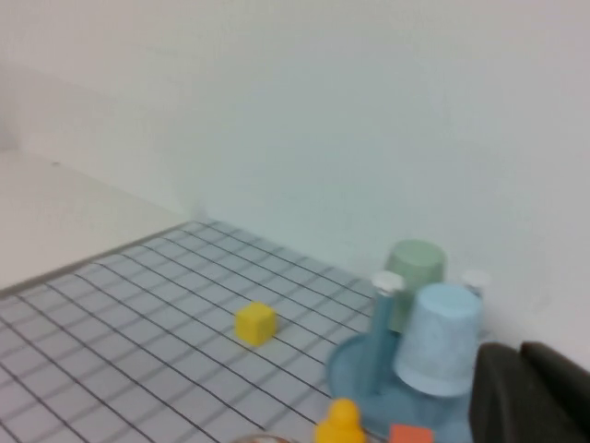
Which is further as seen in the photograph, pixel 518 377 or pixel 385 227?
pixel 385 227

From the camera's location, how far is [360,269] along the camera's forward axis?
0.722m

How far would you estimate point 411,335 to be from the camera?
19.60 inches

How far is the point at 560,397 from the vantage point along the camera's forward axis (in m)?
0.093

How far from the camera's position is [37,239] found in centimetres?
81.5

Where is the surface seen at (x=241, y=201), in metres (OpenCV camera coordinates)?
(-0.068, -0.039, 0.824)

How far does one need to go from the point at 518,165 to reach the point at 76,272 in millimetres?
544

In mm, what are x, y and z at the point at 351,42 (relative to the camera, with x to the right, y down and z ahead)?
(72, -207, 626)

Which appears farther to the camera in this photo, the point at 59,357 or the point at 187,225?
the point at 187,225

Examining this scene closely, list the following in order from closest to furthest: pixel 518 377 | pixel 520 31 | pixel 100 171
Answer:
pixel 518 377
pixel 520 31
pixel 100 171

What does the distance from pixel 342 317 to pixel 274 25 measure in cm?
36.4

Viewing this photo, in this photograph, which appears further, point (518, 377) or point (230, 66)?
point (230, 66)

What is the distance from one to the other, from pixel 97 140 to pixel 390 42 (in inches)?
24.14

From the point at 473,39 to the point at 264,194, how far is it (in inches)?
13.86

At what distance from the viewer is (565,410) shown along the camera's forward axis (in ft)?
0.297

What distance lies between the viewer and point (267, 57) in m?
0.707

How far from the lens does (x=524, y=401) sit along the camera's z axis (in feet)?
0.304

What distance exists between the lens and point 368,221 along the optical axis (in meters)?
0.689

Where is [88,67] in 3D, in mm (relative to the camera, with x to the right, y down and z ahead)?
(-337, -272, 953)

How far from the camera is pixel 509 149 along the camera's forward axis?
553mm

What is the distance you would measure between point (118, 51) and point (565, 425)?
91.6cm

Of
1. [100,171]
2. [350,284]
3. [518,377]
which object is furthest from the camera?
[100,171]

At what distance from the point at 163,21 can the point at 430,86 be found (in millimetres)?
423
